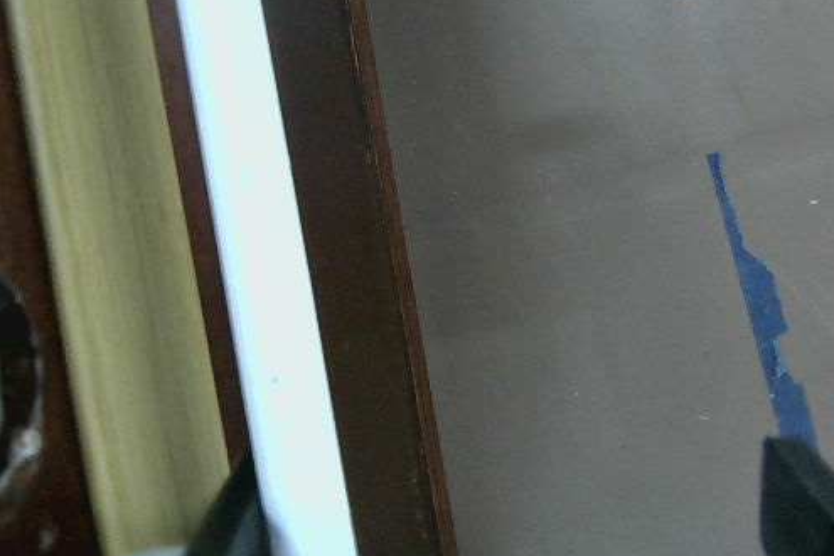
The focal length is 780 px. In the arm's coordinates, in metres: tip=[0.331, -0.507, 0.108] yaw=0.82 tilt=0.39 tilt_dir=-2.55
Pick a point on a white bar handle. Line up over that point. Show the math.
White bar handle: pixel (238, 145)
Where the gripper would land: (619, 348)
Gap right in the image: about -0.027 m
Gap up in the image: about 0.065 m
Image right, in the arm's axes = (cos(yaw), sin(yaw)) = (cos(0.82), sin(0.82)) = (0.682, 0.731)
Image up, in the arm's axes = (-sin(yaw), cos(yaw)) = (-0.731, 0.682)
Move = gap right * image right + gap up * image up = -0.027 * (0.682, 0.731) + 0.065 * (-0.731, 0.682) = (-0.066, 0.025) m
Target = tip + move = (0.331, -0.507) + (-0.066, 0.025) = (0.265, -0.482) m
Distance to move = sqrt((-0.066)^2 + 0.025^2) = 0.071 m
Lined up before moving (within 0.02 m)? 0.071 >= 0.02, so no
